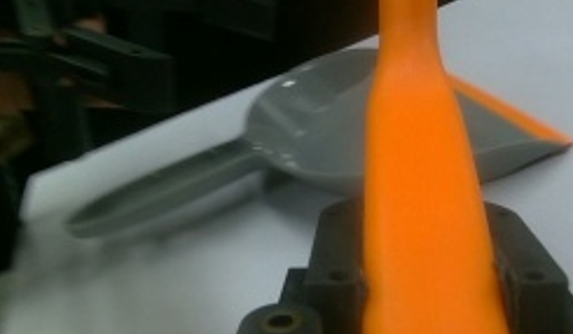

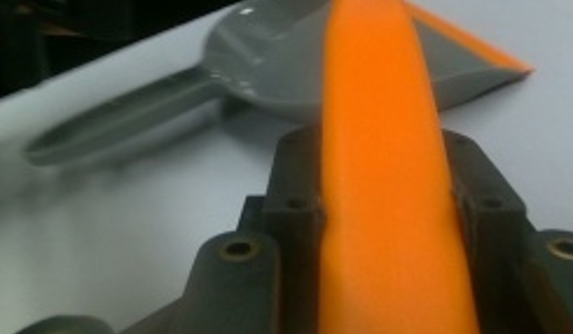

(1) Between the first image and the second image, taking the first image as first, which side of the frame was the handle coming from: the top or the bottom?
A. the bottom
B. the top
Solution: A
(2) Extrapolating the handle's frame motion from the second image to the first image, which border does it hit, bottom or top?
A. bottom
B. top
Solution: A
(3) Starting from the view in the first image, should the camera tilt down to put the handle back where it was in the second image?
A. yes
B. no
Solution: A
